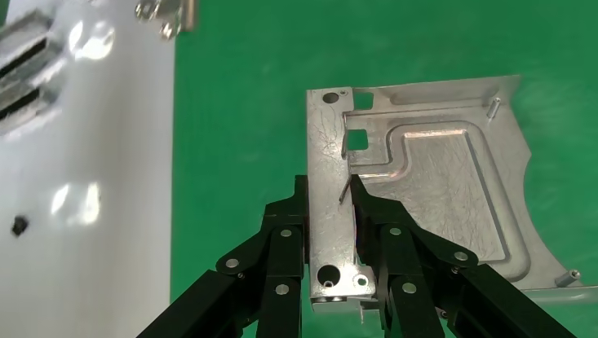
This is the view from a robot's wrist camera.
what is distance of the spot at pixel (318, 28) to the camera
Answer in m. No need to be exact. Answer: 0.28
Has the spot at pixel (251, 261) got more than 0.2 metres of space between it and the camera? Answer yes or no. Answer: No.
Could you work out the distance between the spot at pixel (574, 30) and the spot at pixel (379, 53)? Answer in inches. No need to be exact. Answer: 5
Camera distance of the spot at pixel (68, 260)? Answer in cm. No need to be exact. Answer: 46
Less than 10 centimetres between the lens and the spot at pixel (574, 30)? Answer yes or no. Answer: No.
